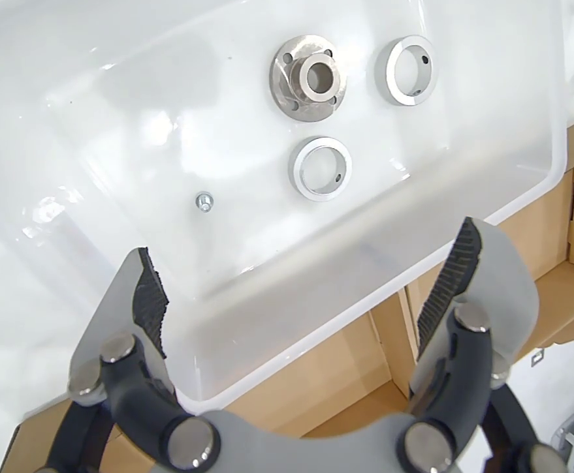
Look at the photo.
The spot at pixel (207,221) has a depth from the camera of nine inches.
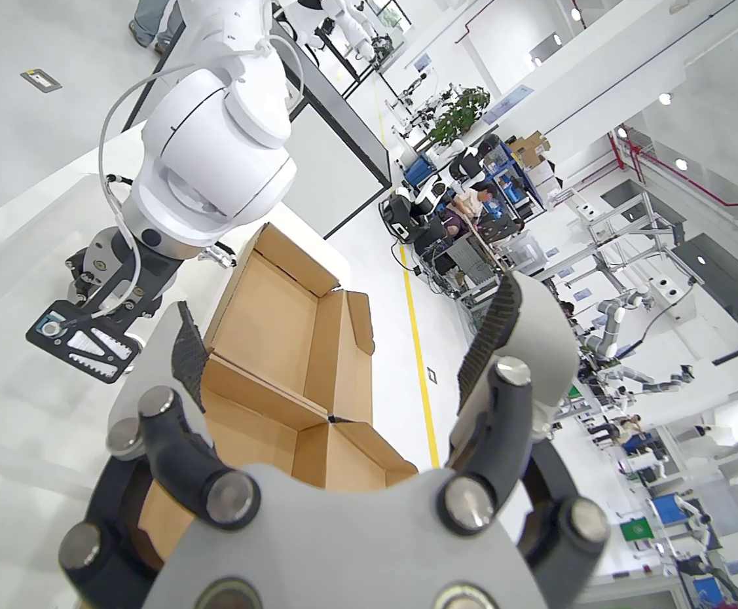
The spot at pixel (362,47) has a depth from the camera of sixty-nine inches.
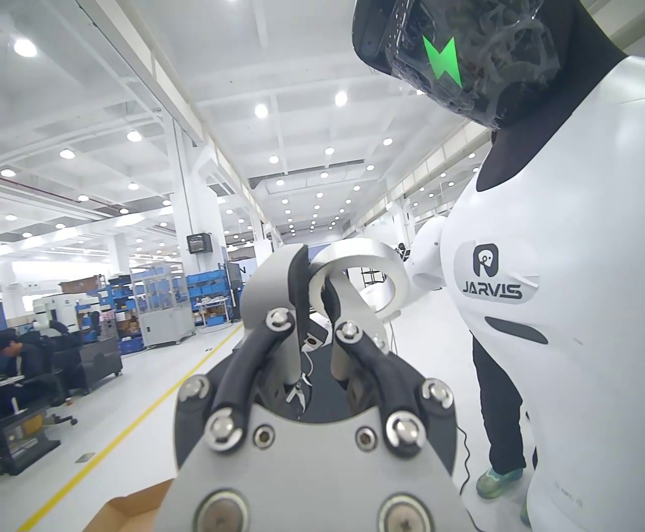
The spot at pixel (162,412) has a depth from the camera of ninety-five inches.
